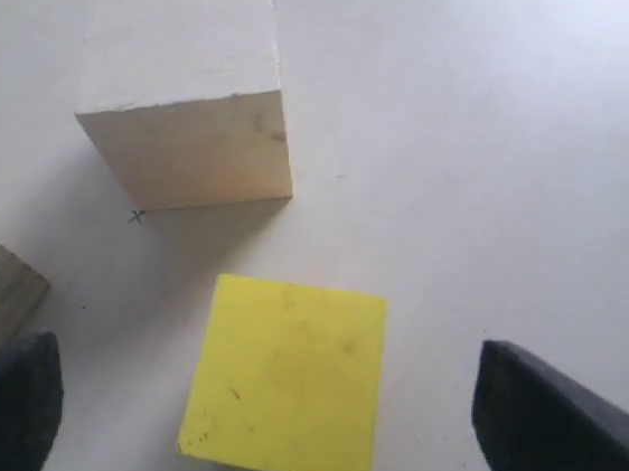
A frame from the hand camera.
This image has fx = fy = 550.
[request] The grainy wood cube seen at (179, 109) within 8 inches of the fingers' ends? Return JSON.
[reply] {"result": true}
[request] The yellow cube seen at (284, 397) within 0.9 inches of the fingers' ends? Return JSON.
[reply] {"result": false}
